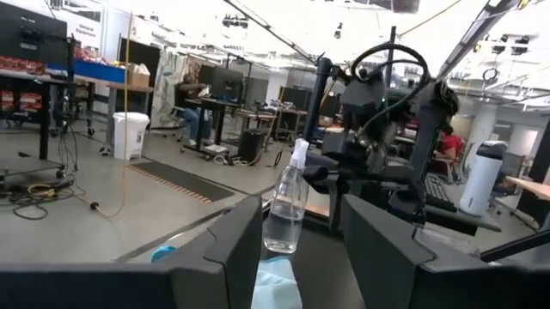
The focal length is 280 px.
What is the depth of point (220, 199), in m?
3.04
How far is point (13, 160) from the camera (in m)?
2.69
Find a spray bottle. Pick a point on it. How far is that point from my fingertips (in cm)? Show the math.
Where the fingertips would meet: pixel (303, 206), depth ≈ 11.0 cm
Spray bottle: pixel (288, 202), depth ≈ 59.9 cm
Forward = object depth − fingertip depth = 59.9 − 11.0 = 48.9 cm
Right of the fingertips ≈ 1.3 cm
Down from the fingertips ≈ 7.7 cm
Straight-line distance = √(forward² + right² + down²) = √(48.9² + 1.3² + 7.7²) = 49.5 cm
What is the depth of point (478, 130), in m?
4.93
